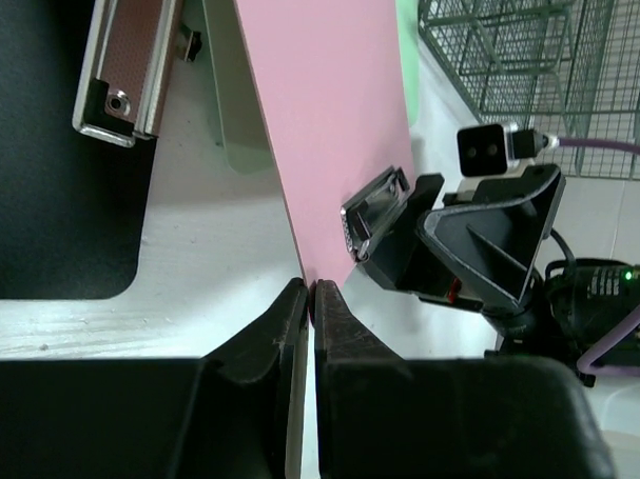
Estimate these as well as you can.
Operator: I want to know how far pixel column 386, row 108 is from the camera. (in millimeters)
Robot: 225 millimeters
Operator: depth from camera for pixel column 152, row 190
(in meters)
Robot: 0.170 meters
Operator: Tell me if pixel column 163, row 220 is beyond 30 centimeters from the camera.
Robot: no
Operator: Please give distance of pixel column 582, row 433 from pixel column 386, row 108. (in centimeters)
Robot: 21.4 centimeters
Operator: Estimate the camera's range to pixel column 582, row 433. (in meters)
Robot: 0.030 meters
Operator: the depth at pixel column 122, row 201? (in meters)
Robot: 0.159 meters
